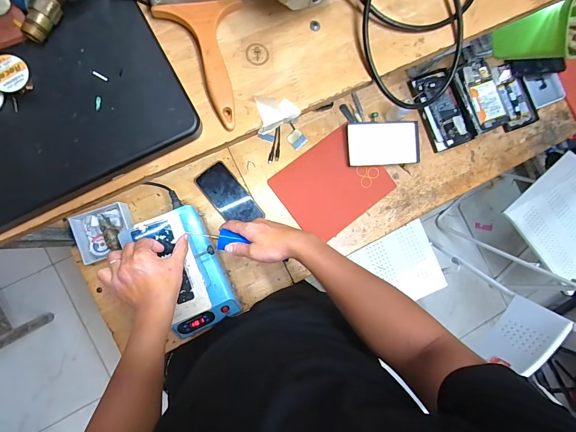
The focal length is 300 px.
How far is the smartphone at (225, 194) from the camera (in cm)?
69.0
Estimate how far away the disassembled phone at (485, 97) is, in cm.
71.4
